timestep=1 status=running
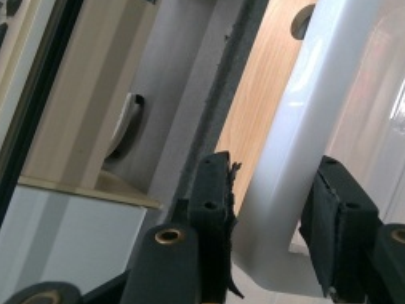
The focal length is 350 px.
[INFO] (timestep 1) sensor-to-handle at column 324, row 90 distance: 0.3 ft.
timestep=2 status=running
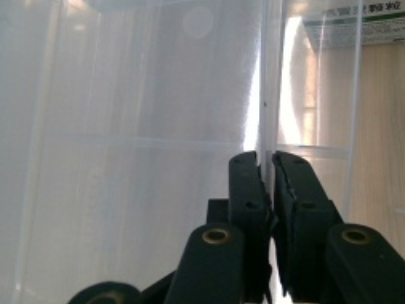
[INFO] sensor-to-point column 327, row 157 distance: 0.9 ft.
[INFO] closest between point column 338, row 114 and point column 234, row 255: Point column 234, row 255.
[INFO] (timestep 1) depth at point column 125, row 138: 6.5 ft.
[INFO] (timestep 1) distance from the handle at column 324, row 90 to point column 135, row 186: 5.7 ft.
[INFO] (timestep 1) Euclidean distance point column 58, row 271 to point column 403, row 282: 4.9 ft.
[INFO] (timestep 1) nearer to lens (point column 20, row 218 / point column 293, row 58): Point column 293, row 58.
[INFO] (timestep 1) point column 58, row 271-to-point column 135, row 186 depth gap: 1.4 ft.
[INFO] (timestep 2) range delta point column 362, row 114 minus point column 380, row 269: 0.6 ft.
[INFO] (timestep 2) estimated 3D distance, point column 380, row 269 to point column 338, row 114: 0.7 ft.
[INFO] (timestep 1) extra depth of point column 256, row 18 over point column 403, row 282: 4.5 ft.
